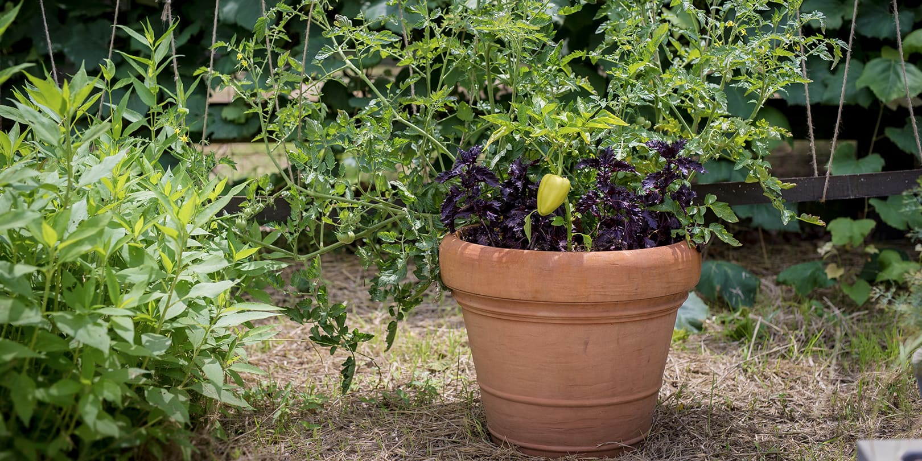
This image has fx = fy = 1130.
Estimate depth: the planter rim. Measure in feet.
6
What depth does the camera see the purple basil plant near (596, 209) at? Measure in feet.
6
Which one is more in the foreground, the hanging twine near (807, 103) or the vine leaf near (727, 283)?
hanging twine
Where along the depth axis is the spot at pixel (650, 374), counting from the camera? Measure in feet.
6
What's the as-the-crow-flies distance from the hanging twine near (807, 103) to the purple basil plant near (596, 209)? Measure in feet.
2
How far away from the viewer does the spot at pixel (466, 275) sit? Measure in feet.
6
